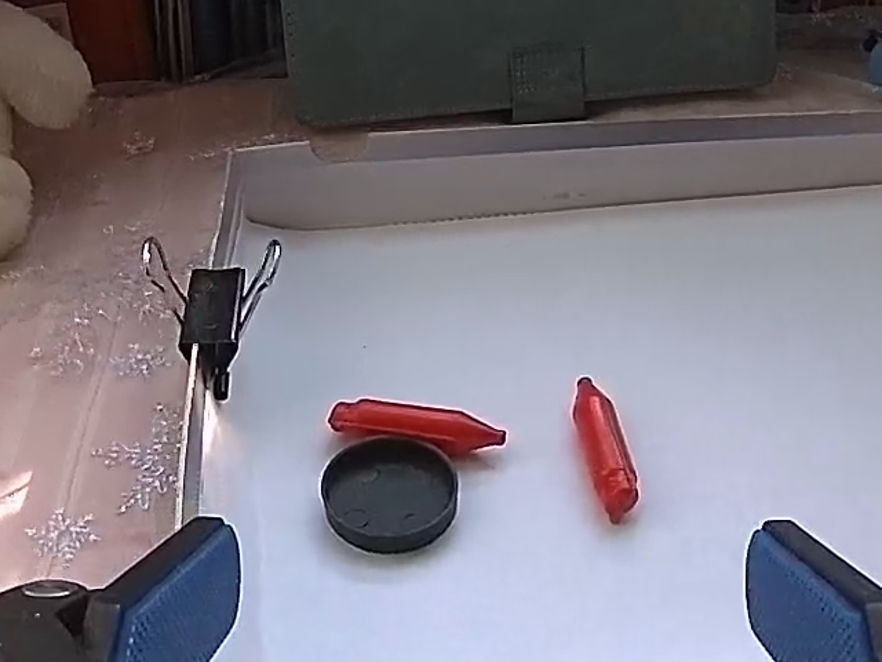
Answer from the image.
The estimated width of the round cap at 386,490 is 3.3 cm.
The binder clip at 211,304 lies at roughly 26.5 cm from the camera.
